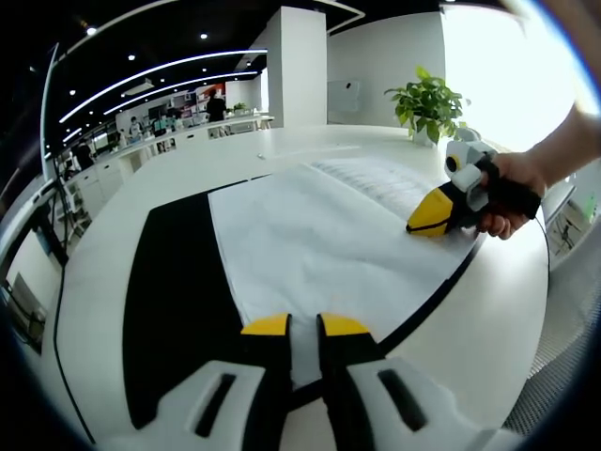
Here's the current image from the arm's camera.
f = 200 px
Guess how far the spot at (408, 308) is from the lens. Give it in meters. 0.12 meters
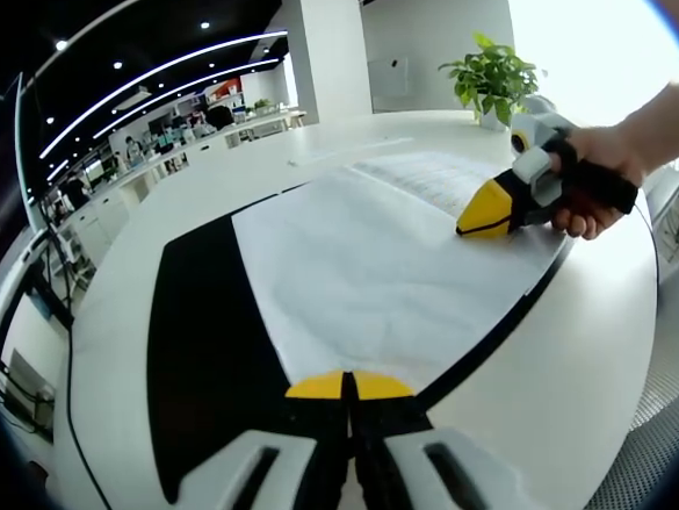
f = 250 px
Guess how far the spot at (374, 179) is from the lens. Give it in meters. 0.30 meters
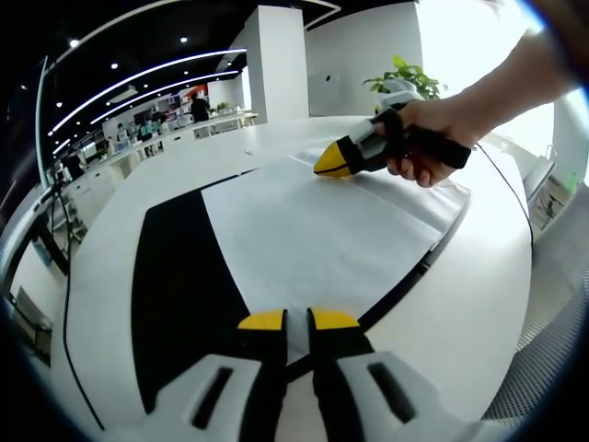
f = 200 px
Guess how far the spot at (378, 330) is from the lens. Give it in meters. 0.11 meters
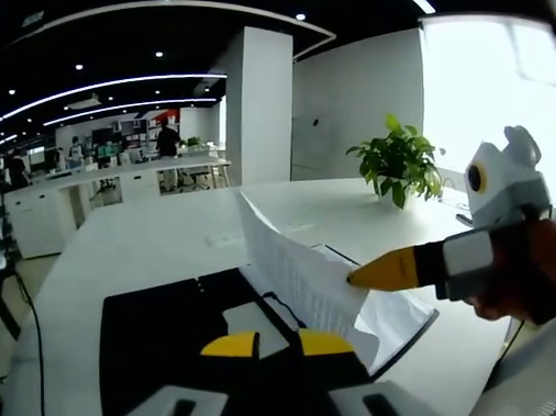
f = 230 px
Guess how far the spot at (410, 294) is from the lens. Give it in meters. 0.33 meters
